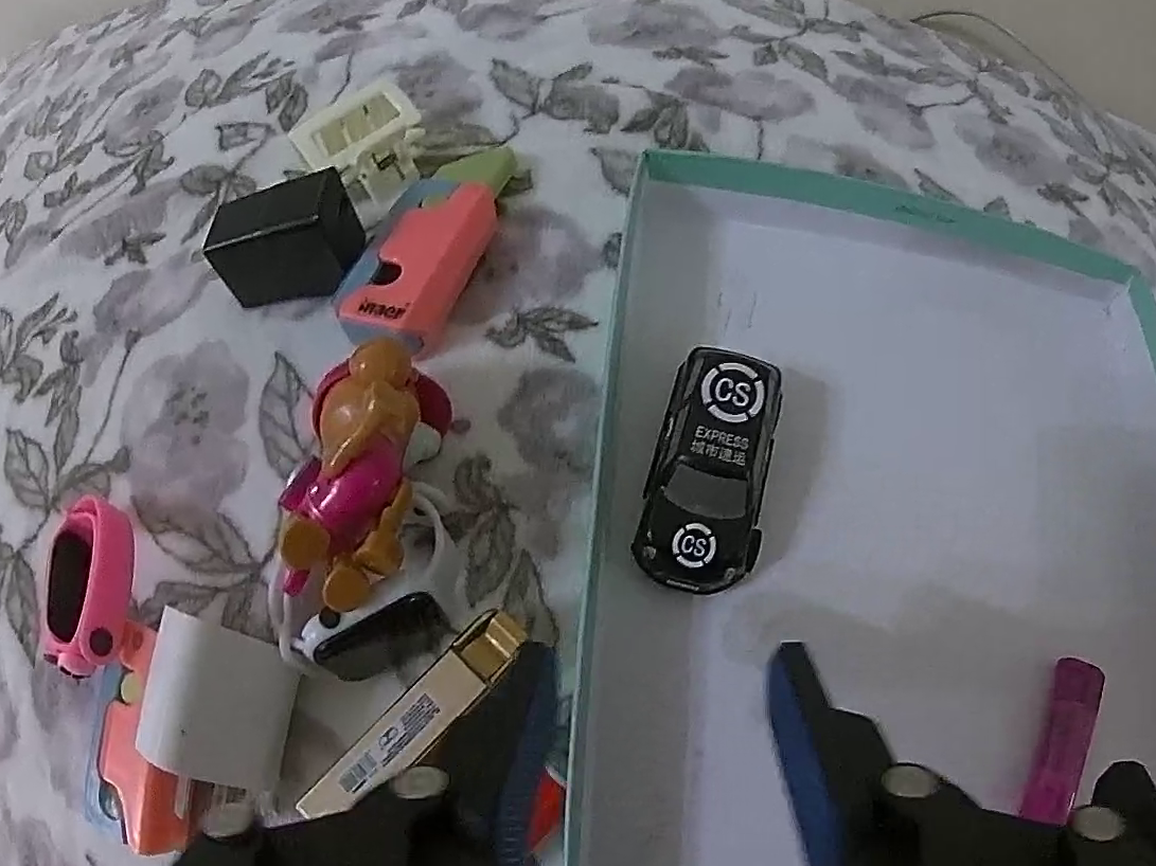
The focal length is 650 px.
### To bring the black box near [280, 242] to the black toy car, should the robot move it toward the left or the right side of the image?
Right.

### To reach the black box near [280, 242], which vertical direction in the picture must the black toy car travel?
Up.

### Is the black toy car less than 8 cm wide from edge to edge? Write 1 for yes and 0 for no.
1

